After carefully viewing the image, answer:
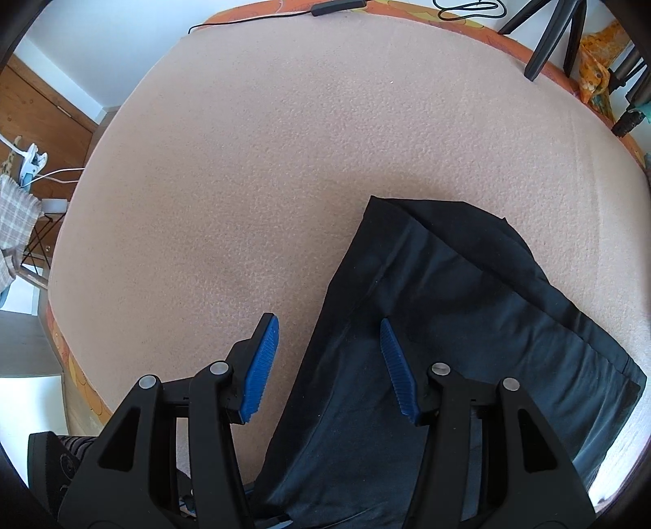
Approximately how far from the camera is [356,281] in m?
0.124

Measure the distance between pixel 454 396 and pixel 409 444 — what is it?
78mm

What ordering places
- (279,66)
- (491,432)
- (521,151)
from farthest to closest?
(279,66) → (521,151) → (491,432)

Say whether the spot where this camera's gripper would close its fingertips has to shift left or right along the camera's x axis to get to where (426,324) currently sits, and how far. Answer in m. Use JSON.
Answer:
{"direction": "right", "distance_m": 0.048}

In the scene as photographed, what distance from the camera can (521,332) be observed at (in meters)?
0.103

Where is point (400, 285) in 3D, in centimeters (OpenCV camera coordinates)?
(3.7, 1.4, 12.3)

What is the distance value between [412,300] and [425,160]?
0.296 ft

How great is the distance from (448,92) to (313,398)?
0.755 ft

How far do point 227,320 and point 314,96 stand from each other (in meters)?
0.172

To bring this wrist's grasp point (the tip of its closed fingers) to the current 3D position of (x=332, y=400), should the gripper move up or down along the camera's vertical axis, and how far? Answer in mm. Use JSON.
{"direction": "down", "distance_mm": 36}

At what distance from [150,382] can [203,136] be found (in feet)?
0.616

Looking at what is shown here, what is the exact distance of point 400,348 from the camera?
89mm

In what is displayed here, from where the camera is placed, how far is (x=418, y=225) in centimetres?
12.3

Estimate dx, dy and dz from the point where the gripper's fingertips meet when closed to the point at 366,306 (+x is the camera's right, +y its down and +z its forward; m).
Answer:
(0.018, -0.013, -0.008)

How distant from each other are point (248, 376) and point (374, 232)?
0.296 ft

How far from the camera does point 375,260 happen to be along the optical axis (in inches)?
4.91

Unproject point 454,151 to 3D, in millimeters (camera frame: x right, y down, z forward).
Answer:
(85, -71, 143)

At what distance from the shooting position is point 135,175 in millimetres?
182

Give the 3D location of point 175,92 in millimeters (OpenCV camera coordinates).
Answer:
(-171, -185, 198)

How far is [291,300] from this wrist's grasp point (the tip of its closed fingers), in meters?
0.027

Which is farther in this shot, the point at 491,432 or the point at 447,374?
the point at 447,374

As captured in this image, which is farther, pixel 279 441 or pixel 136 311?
pixel 136 311

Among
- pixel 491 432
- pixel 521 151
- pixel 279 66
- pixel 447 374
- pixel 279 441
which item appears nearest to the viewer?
pixel 491 432

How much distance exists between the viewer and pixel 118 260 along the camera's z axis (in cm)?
16.8

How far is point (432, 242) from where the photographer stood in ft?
0.400

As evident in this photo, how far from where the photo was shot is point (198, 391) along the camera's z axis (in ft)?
0.200

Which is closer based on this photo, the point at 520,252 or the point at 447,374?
the point at 447,374
